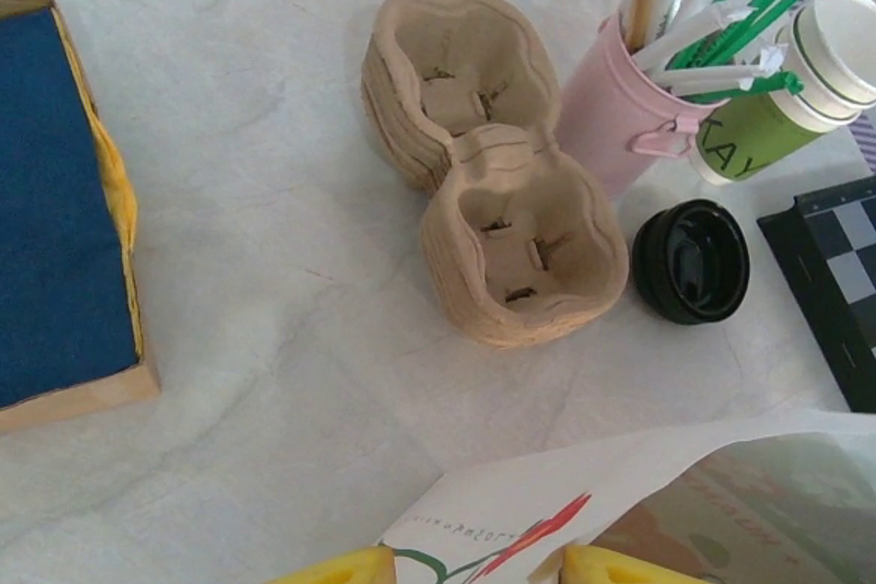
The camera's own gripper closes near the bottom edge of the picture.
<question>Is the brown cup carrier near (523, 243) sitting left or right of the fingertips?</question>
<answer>Right</answer>
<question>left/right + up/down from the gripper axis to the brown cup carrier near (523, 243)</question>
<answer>Right by 0.032 m, down by 0.029 m</answer>
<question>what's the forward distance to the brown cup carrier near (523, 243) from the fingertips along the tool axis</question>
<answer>0.300 m</answer>
